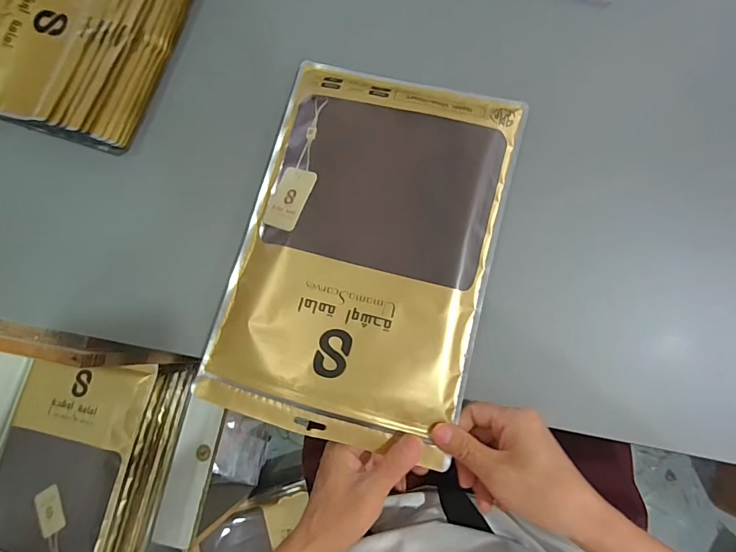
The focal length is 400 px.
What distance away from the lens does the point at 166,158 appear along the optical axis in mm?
471

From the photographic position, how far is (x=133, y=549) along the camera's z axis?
0.67 meters

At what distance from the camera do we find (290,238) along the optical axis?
396mm

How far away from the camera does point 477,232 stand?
38.5 centimetres

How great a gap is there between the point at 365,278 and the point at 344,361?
0.08 metres

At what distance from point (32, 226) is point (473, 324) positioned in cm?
48.2

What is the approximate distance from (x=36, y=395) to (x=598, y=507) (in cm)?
80.6

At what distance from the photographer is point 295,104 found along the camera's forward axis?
43.3 cm

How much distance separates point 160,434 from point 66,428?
0.439ft

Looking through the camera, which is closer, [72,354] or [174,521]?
[72,354]

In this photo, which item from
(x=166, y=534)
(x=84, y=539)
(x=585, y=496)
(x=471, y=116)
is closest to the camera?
(x=585, y=496)

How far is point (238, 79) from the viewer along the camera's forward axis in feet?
1.59

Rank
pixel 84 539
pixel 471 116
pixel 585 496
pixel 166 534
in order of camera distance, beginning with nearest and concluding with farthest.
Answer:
pixel 585 496 → pixel 471 116 → pixel 84 539 → pixel 166 534

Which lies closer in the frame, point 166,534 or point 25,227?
point 25,227

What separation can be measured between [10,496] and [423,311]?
2.390 ft

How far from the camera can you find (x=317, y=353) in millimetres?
361

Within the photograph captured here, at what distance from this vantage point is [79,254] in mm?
461

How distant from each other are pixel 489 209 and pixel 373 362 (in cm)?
18.3

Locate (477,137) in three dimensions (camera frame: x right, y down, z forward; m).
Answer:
(0.111, -0.139, 0.405)

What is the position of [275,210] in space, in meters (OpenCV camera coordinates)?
(-0.093, -0.066, 0.406)

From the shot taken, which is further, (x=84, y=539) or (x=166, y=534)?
(x=166, y=534)

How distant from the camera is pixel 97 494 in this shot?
0.61 metres

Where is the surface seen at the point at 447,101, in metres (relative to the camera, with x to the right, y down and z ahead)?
(0.082, -0.180, 0.417)
